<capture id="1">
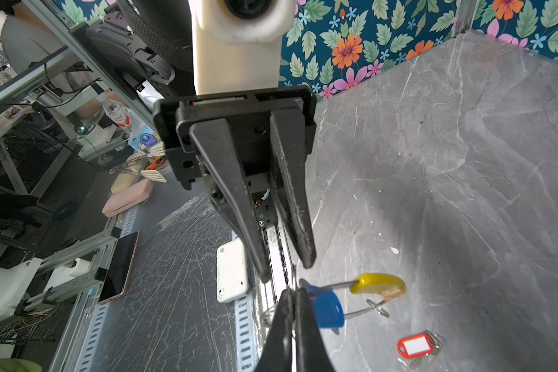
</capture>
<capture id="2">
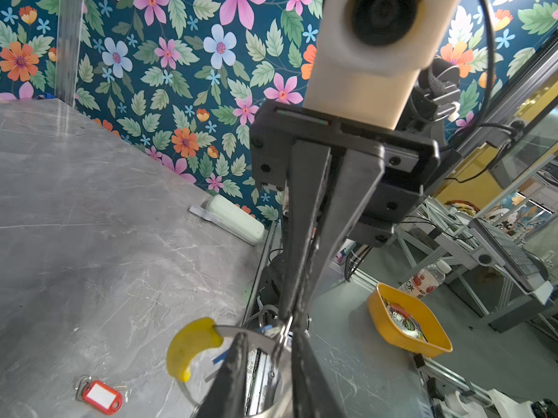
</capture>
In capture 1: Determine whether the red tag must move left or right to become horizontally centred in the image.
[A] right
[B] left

B

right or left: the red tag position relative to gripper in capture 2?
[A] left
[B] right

A

